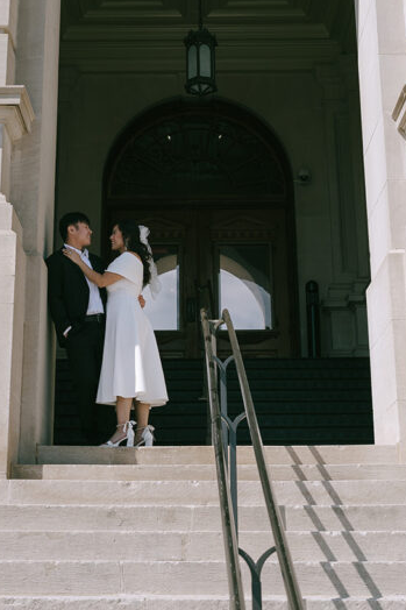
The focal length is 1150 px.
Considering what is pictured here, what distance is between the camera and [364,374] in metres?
12.4

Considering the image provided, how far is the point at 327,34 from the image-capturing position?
56.8ft

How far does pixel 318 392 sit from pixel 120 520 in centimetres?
596

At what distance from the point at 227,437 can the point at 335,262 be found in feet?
34.3

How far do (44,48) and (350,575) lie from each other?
512 cm

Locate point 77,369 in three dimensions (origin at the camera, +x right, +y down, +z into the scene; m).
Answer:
(-0.95, 0.49, 8.77)

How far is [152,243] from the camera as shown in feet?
55.7

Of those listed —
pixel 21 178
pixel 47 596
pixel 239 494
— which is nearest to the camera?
pixel 47 596

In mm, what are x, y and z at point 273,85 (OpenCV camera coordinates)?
(1079, -3324, 17308)

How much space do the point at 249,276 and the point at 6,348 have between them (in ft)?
30.8

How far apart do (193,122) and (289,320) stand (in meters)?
3.42

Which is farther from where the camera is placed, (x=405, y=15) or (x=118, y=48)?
(x=118, y=48)

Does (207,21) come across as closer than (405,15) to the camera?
No

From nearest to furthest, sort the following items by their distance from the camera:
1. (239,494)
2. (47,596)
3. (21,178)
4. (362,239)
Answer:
(47,596), (239,494), (21,178), (362,239)

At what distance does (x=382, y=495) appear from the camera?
23.7 feet

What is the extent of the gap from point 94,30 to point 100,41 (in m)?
0.18

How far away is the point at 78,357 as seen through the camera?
28.7ft

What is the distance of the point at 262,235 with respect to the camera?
16926mm

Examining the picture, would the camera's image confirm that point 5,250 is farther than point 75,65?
No

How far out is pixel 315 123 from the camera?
674 inches

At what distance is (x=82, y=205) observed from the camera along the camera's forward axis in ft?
54.5

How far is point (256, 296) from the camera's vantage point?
1675cm

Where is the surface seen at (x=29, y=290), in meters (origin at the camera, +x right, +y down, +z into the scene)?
(-1.27, -0.11, 8.43)
